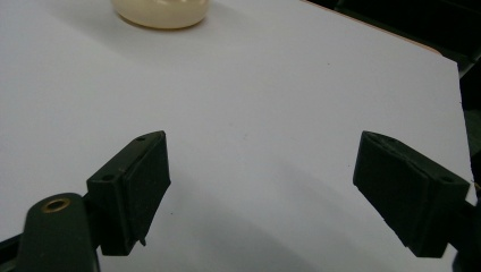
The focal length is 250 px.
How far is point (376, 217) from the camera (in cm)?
14.6
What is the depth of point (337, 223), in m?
0.138
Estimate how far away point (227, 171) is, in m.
0.148
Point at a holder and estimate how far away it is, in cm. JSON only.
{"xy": [159, 13], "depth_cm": 23.2}
